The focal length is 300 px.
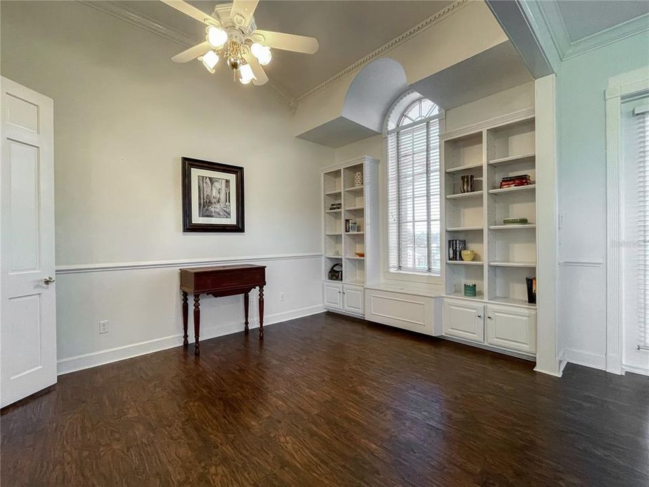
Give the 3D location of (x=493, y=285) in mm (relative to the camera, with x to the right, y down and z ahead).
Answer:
(1946, 485, 3422)

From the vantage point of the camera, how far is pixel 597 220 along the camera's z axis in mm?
2793

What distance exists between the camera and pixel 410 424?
6.50 ft

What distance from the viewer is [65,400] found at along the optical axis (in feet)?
7.77

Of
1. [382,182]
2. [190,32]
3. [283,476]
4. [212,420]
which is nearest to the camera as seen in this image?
[283,476]

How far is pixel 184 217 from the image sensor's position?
3.62 m

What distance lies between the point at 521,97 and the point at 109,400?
15.9ft

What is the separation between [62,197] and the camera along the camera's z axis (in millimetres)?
2863

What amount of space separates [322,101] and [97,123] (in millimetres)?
2793

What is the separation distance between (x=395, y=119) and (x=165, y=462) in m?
4.71

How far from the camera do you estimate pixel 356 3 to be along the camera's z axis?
311cm

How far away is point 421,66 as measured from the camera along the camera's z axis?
318 centimetres

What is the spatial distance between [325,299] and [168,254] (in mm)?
2589

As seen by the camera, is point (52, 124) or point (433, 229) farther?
point (433, 229)

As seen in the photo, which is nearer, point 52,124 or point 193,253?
point 52,124

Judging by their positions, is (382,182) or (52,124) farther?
(382,182)

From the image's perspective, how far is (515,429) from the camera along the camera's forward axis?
191 cm

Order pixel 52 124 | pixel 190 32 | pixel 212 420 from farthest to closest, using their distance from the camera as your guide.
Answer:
pixel 190 32, pixel 52 124, pixel 212 420

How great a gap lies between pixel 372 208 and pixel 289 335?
2.25 metres

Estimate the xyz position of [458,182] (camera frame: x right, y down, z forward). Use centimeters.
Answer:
(169, -76, 376)

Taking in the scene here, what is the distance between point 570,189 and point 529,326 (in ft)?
4.61

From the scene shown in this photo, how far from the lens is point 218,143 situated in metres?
3.94

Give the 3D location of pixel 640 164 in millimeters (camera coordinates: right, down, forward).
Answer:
(2831, -712, 2668)
